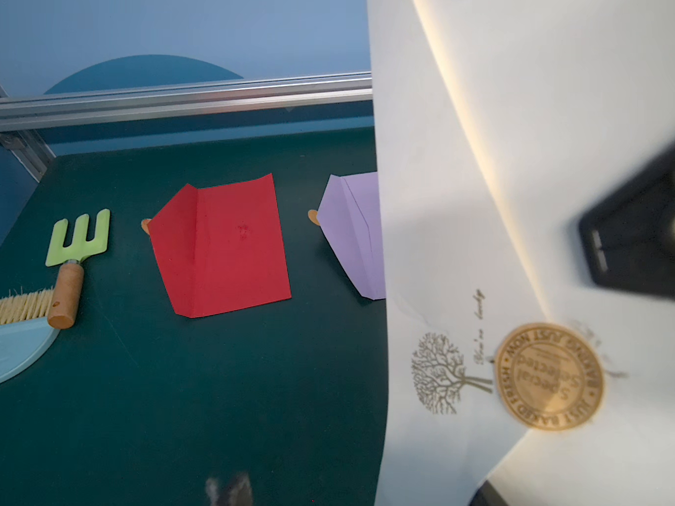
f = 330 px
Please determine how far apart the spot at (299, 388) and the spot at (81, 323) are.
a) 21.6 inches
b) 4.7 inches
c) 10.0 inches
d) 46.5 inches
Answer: c
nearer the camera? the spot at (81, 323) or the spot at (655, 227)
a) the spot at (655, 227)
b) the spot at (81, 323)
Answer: a
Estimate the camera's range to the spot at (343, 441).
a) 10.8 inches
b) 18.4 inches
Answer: a
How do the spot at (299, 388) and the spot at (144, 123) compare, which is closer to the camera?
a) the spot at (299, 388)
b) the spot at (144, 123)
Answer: a
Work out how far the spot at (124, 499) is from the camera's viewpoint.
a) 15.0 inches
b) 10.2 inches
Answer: b
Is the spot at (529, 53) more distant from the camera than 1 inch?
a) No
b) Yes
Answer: b
